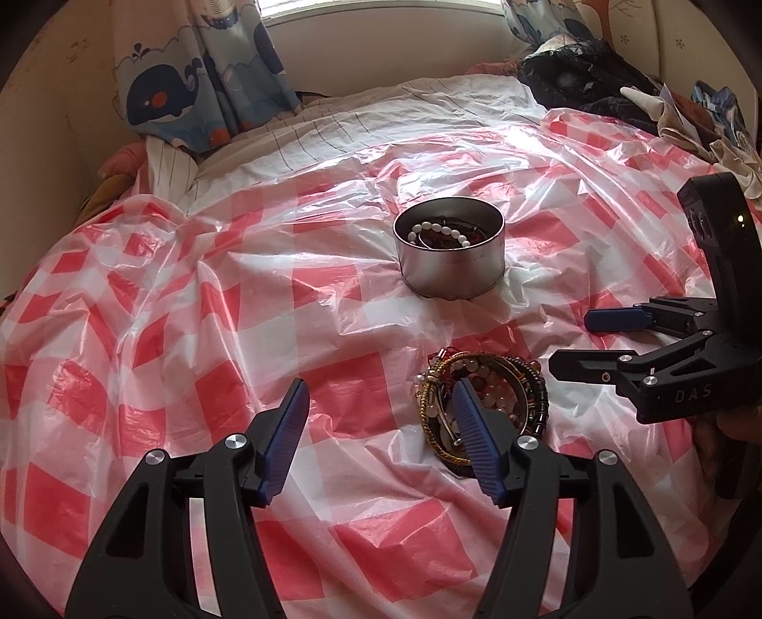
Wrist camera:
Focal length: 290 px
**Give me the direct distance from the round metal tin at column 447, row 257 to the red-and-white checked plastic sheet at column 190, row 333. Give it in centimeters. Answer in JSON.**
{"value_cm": 23}

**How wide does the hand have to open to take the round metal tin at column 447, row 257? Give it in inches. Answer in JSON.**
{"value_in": 4}

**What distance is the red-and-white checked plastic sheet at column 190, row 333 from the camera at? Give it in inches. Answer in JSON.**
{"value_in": 9}

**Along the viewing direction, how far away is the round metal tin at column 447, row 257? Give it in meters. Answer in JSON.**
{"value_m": 0.21}

